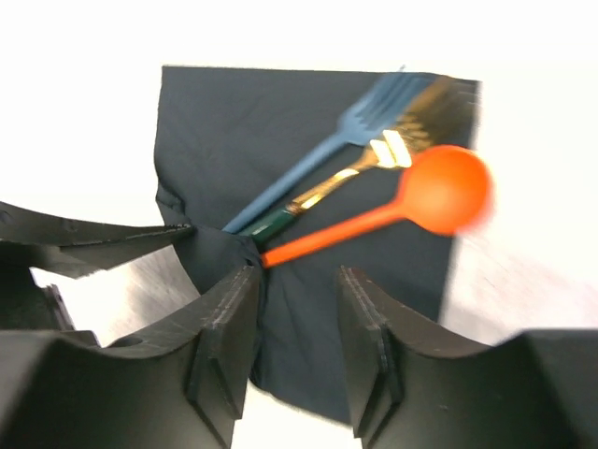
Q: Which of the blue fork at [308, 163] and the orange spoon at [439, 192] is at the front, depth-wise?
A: The closer one is the orange spoon.
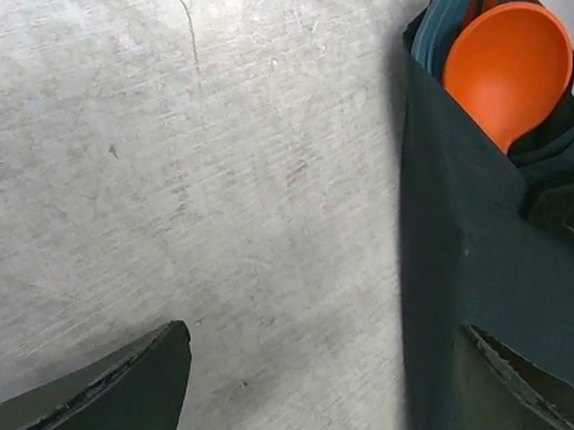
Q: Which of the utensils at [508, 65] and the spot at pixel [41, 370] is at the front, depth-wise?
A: The closer one is the spot at pixel [41, 370].
